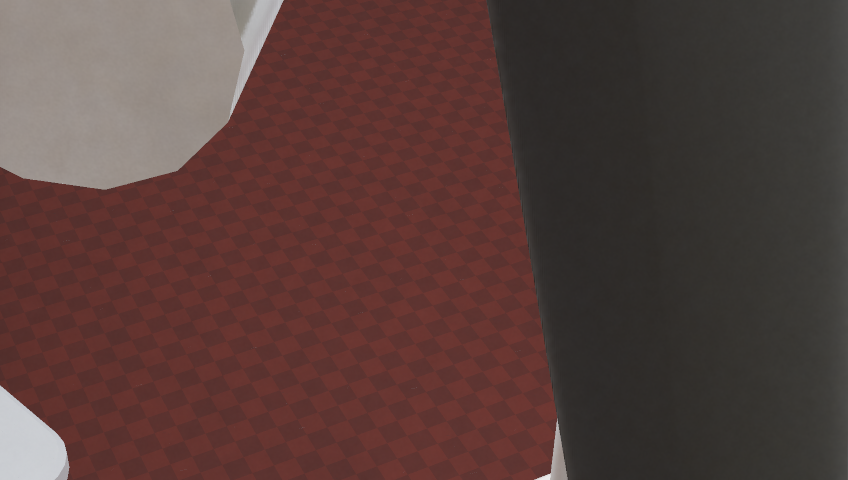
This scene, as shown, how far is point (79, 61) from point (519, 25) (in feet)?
0.333

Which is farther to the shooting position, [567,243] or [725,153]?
[567,243]

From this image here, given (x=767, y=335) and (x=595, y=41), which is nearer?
(x=595, y=41)

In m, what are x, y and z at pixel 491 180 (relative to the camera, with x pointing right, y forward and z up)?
(0.107, 2.266, 0.095)

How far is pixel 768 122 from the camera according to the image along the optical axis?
24.0cm

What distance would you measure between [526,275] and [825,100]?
1854 mm

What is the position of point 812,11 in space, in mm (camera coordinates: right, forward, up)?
(63, 231, 37)

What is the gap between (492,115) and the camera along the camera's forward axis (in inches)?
94.53

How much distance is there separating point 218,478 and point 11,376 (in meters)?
0.337

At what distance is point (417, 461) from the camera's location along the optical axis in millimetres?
1817

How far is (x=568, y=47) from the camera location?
235 mm

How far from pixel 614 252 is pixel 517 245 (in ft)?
6.203

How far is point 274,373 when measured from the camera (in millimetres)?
1926

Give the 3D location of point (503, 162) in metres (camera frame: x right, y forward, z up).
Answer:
(0.128, 2.303, 0.125)

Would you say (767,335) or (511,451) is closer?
(767,335)

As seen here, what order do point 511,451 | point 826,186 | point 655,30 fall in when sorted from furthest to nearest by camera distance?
point 511,451, point 826,186, point 655,30

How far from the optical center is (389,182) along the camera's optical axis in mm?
2252

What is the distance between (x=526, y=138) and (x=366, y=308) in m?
1.777

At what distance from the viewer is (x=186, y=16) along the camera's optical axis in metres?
0.283

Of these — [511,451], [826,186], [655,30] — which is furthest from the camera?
[511,451]

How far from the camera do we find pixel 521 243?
2.151 metres

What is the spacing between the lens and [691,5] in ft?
0.732

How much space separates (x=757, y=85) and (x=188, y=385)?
1.723 meters
